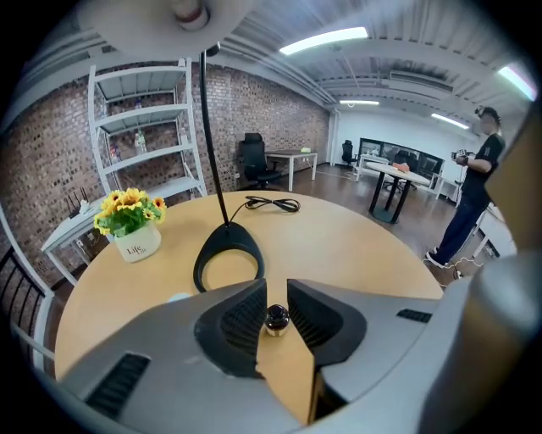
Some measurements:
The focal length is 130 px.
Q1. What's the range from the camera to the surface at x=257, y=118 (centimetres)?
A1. approximately 226.7 cm

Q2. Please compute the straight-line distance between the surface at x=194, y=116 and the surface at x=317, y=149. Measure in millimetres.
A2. approximately 4297 mm

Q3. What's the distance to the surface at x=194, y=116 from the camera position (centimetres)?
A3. approximately 145.2 cm

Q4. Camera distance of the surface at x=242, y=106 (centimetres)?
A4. approximately 193.4 cm

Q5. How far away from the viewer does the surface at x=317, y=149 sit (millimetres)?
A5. approximately 4502 mm

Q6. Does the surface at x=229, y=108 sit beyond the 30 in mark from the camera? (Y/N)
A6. Y

